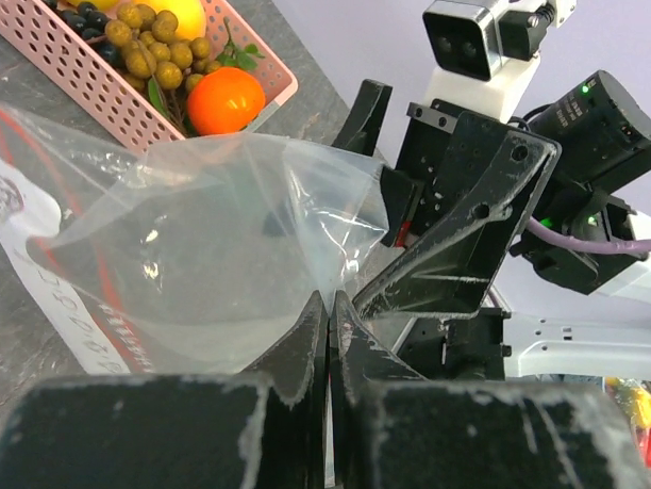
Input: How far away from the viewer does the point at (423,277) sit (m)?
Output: Maybe 0.212m.
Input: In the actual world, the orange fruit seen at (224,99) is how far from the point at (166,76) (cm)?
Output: Estimated: 6.8cm.
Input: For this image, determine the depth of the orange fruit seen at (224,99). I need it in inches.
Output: About 15.9in.
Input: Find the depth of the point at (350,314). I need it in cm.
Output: It's roughly 11.5cm from the lens.
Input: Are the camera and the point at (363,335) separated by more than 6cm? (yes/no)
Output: yes
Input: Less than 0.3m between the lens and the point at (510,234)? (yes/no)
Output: yes
